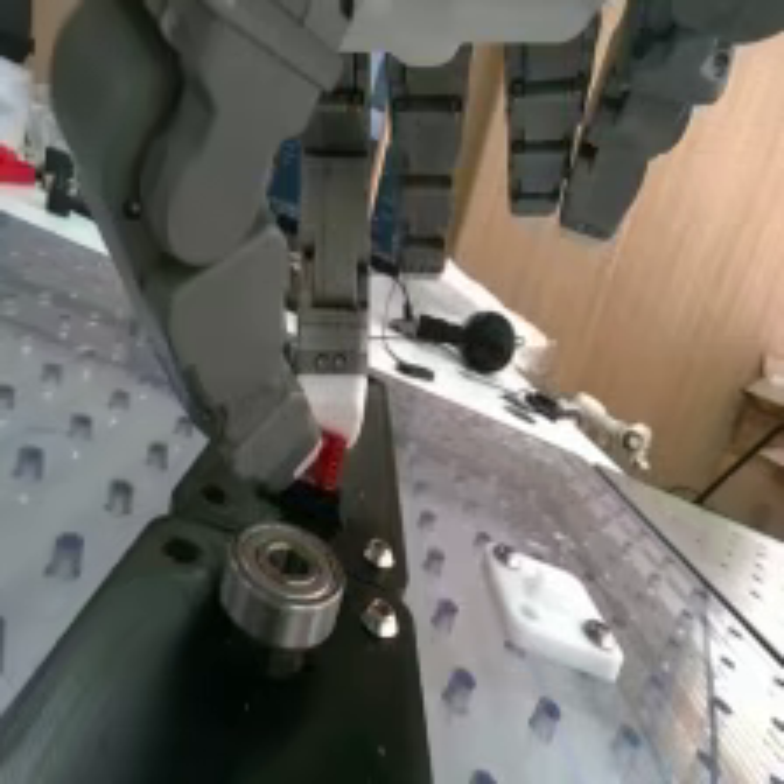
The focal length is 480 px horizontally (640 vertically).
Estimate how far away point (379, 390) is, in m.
0.292
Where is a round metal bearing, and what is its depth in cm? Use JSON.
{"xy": [285, 586], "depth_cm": 9.0}
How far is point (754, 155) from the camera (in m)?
2.602
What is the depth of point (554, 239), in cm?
252.3
